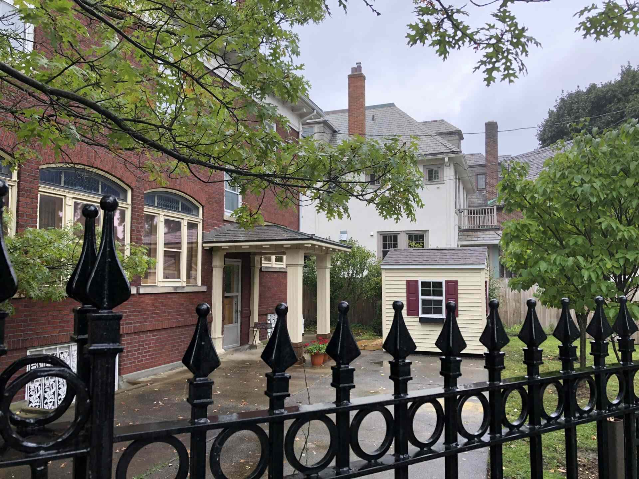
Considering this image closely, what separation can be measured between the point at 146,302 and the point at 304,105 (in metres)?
8.65

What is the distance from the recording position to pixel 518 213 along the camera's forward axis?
25406mm

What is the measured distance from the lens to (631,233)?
203 inches

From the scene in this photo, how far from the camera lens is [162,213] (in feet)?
32.7

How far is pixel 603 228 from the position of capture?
5156 millimetres

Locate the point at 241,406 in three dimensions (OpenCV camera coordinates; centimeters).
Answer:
(-124, 265, 705)

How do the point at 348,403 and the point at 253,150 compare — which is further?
the point at 253,150

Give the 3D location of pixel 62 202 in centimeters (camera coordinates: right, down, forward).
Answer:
(-438, -64, 755)

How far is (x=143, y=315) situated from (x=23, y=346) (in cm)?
264

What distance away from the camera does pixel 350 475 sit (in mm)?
1363

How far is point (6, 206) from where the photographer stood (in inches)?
251

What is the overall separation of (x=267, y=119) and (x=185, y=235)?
792 centimetres

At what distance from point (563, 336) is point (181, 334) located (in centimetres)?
961

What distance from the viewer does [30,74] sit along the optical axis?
3.04m

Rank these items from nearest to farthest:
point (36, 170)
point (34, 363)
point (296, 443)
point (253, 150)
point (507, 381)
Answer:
point (34, 363) → point (507, 381) → point (253, 150) → point (296, 443) → point (36, 170)

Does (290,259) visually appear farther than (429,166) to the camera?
No

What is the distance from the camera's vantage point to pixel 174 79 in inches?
136

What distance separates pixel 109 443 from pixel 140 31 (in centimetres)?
338

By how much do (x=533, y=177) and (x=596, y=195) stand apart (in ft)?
70.5

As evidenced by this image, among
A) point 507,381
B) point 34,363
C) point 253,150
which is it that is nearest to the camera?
point 34,363

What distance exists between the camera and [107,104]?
144 inches

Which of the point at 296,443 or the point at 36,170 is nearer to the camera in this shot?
the point at 296,443

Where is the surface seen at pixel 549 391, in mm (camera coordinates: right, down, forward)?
(4153, 2731, 7996)
